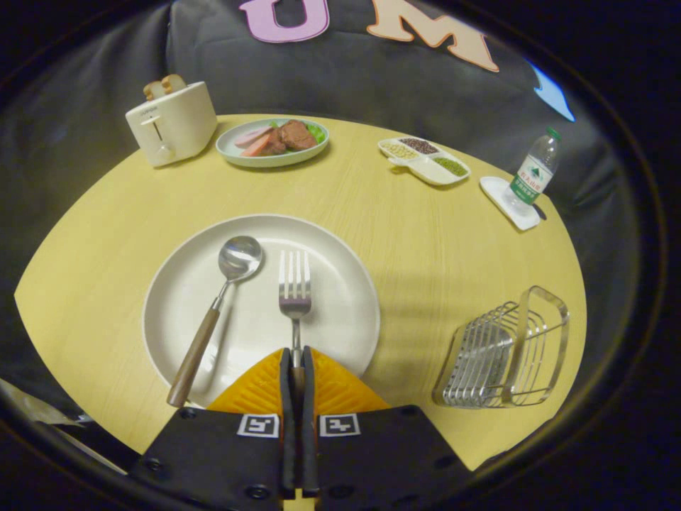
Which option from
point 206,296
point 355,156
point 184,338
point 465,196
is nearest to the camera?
point 184,338

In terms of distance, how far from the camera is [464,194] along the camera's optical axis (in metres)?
0.37

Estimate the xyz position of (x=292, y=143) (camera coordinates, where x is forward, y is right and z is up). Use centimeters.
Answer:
(35.4, -7.4, 22.5)

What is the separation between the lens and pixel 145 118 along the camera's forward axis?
0.727ft

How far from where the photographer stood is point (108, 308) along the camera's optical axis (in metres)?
0.17

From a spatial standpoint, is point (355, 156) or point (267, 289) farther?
point (355, 156)

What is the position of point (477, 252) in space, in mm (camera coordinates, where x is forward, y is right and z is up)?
(287, 195, 7)

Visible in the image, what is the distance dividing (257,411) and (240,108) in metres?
0.88

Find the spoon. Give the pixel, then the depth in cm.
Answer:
[217,305], 17.1 cm

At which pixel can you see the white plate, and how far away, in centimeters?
[338,284], 22.0 centimeters

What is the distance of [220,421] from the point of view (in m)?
0.05

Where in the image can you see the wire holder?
(504, 351)

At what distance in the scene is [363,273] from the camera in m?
0.20

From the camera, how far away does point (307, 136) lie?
1.235 ft

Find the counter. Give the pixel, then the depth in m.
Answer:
[430,234], 0.294 m

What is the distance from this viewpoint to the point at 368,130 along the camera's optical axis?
501 mm

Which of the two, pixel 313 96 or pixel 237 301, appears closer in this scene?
pixel 237 301

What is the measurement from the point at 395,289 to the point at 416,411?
18.1 cm

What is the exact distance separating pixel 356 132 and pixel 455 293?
45.6 centimetres

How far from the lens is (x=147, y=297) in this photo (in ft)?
0.51

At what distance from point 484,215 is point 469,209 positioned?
0.03m
